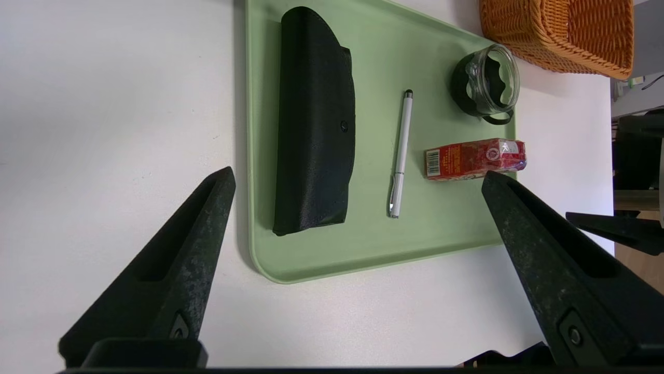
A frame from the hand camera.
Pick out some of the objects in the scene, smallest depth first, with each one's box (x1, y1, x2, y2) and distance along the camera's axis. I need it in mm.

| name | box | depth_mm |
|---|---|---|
| red juice box | [425, 138, 527, 180] | 326 |
| white pen | [389, 89, 413, 218] | 343 |
| green tray | [247, 0, 515, 283] | 357 |
| glass jar | [451, 44, 520, 125] | 367 |
| brown wicker basket | [480, 0, 634, 79] | 550 |

